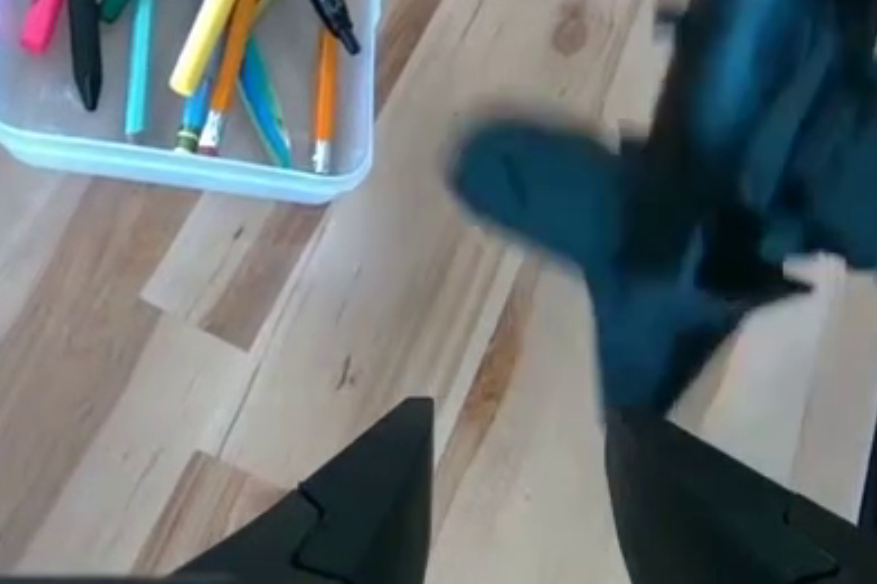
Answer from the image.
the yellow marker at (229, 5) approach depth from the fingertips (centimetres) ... 20
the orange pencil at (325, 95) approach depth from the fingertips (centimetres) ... 22
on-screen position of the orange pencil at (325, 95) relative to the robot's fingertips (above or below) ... above
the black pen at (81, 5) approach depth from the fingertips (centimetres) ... 19
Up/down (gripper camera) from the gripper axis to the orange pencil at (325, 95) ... up
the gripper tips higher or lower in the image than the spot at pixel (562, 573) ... higher
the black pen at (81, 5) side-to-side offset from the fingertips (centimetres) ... left 15
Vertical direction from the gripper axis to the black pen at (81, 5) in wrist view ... up
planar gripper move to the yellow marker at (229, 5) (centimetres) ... left 10, up 7
